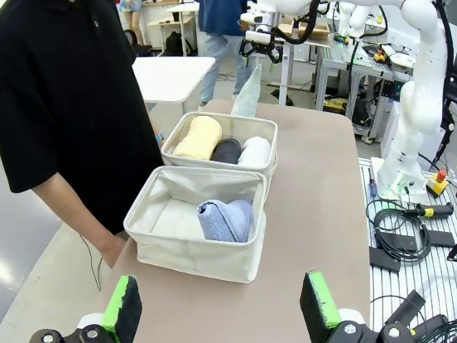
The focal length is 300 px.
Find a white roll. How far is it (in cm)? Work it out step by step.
Position in the image: (254, 152)
Opposite edges: (242, 149), (270, 156)
Size in the image = √((270 − 242)² + (156 − 149)²) = 29 px
Actual size ≈ 8.0 cm
Distance = focal length × actual size / size in the image = 300 × 8.0 / 29 = 82.8 cm
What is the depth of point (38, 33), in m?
0.46
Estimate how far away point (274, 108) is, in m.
1.16
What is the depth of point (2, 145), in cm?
50.1
